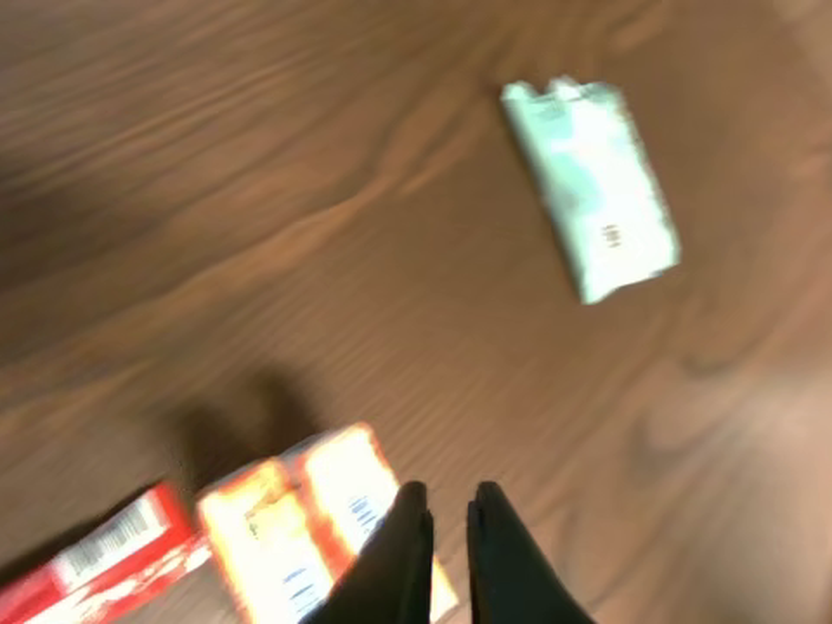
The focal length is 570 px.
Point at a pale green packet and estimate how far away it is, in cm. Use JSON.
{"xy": [572, 123], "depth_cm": 33.1}
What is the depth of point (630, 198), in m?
0.339
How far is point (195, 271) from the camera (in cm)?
23.6
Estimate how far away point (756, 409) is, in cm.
37.8
